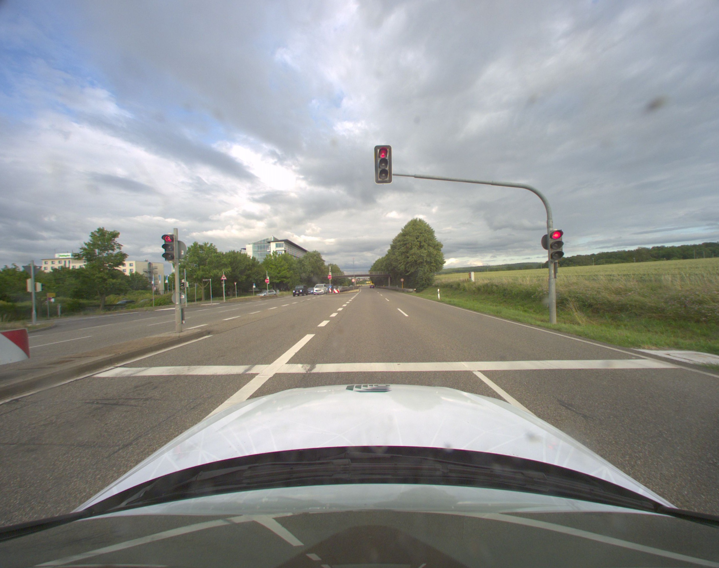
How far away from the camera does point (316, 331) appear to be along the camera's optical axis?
8.83 m

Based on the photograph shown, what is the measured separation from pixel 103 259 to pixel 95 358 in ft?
168

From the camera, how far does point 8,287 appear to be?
132 ft

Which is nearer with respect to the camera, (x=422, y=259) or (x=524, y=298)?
(x=524, y=298)

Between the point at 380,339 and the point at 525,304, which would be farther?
the point at 525,304

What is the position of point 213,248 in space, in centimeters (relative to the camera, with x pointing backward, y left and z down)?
(-4918, 2765, -617)

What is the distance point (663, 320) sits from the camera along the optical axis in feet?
29.5

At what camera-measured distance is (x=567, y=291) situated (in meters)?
13.3

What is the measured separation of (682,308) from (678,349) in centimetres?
416

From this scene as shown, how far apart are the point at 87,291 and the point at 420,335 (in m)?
55.6

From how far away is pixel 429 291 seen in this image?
42.1 m

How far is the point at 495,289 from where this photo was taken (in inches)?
864

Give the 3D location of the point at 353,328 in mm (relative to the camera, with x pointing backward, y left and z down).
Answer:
(-9343, 391, 1571)

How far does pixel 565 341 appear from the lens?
6785 mm

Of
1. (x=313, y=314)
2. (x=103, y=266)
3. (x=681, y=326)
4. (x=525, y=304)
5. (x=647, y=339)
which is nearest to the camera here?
(x=647, y=339)

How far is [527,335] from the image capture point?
753 cm

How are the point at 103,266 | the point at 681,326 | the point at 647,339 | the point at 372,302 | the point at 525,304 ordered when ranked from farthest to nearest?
the point at 103,266
the point at 372,302
the point at 525,304
the point at 681,326
the point at 647,339

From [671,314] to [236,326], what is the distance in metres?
15.3

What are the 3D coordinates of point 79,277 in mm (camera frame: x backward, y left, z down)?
(-40474, 42888, -702)

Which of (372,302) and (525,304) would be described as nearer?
(525,304)

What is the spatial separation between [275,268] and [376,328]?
7308 cm

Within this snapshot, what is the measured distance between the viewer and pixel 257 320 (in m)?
12.1

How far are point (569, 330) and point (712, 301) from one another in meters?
4.70
